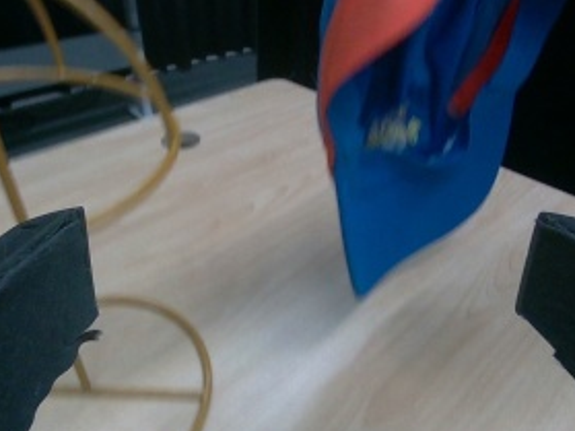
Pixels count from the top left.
Prompt: Give the depth of the point at <161, 75> relative to the camera. Give it in millimetres. Roughly is fine.
Response: 2405

Prompt: What is the distance between the camera and the point at <264, 199> (millimetres)? Roughly is fine.
Response: 469

Prompt: Tell me the distance from the camera to the point at <291, 38>. Give it in millimetres. Roughly is fine.
Response: 1565

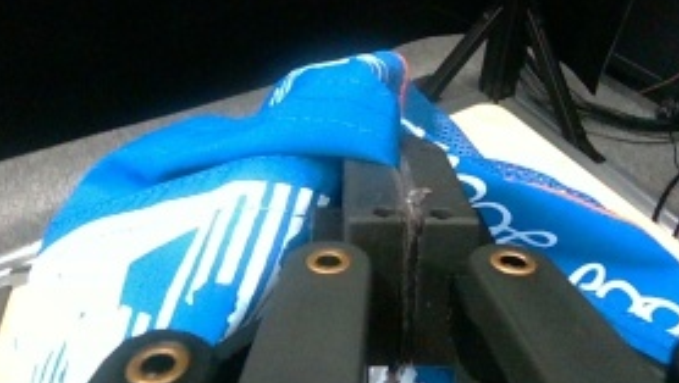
Prompt: Give the depth of the point at <135, 123> relative to the camera. Give it in millimetres. Roughly is fine.
Response: 1272

Prompt: What is the distance between the camera and the point at <455, 223> (millimetres)? Roughly is fine.
Response: 82

Prompt: Tell me the distance from the camera to the point at <30, 186>. Give it in millimetres. Roughly is fine.
Response: 1212

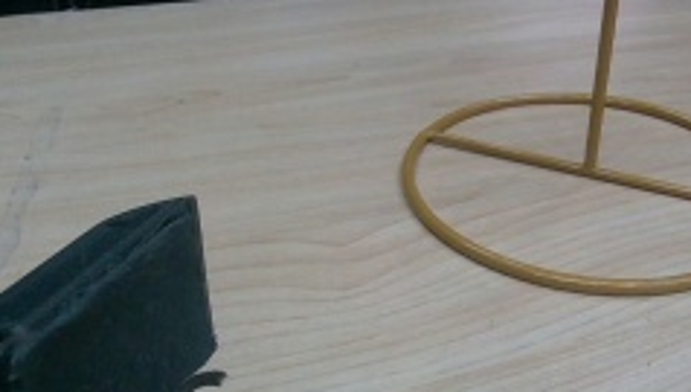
Prompt: Give the depth of the point at <541, 149> relative to the camera. Give it in millimetres. Roughly is fine.
Response: 287

Prompt: What is the distance between the camera and the point at <503, 100> (millimetres)? Roughly is fine.
Response: 330

Prompt: Tell me the distance from the camera to the point at <233, 132>. Give it in millimetres. Roughly is fine.
Response: 326

